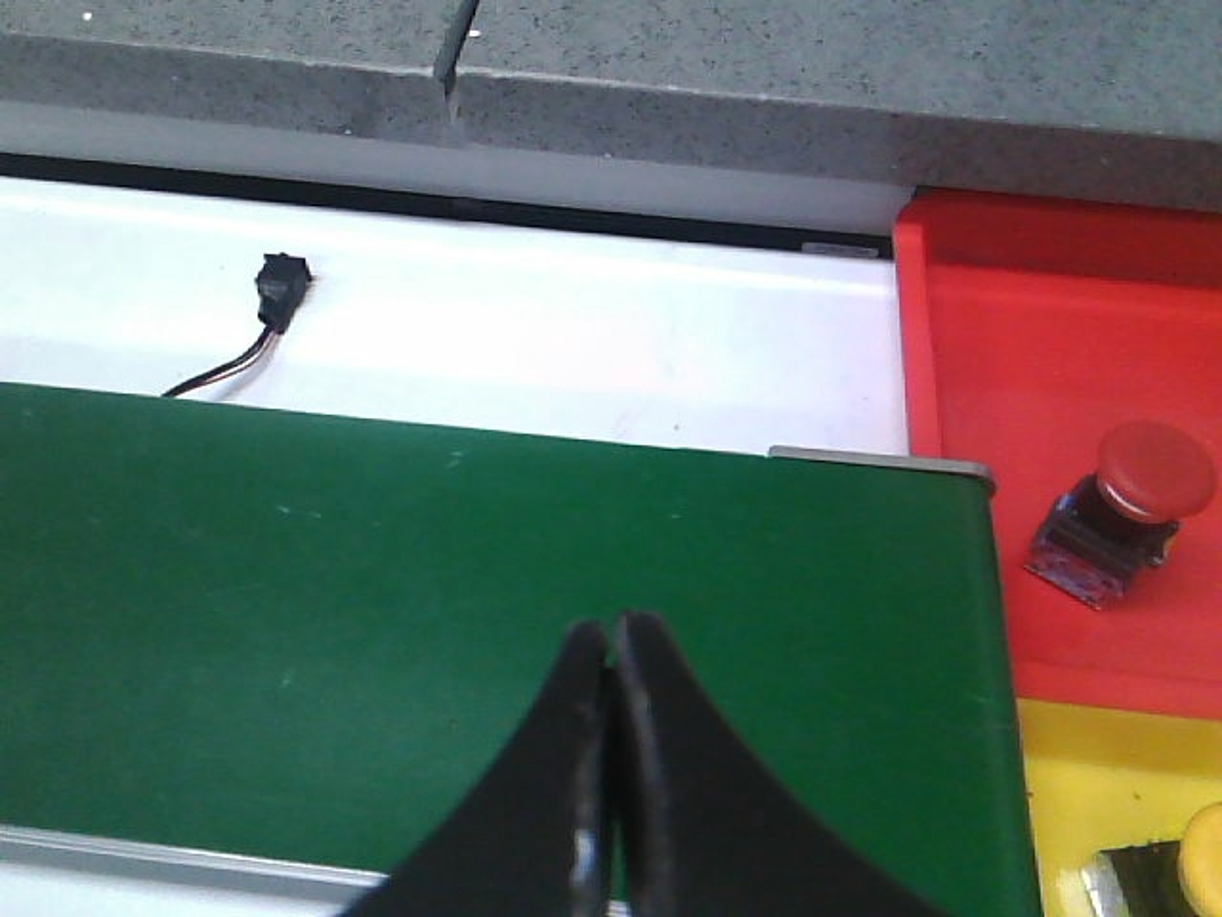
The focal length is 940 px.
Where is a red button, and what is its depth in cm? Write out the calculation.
Position in the image: (1156, 472)
Endpoints: (1157, 423), (1157, 522)
Apparent span = 522 - 423 = 99 px
Actual span ≈ 3.6 cm
Distance = focal length · actual span / apparent span = 940 · 3.6 / 99 = 34.2 cm
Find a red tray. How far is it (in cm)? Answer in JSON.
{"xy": [1062, 323], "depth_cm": 46.2}
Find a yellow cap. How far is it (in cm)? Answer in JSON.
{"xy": [1203, 835], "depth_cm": 25.9}
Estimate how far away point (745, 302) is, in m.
0.469
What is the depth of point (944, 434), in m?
0.422
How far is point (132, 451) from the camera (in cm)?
33.3
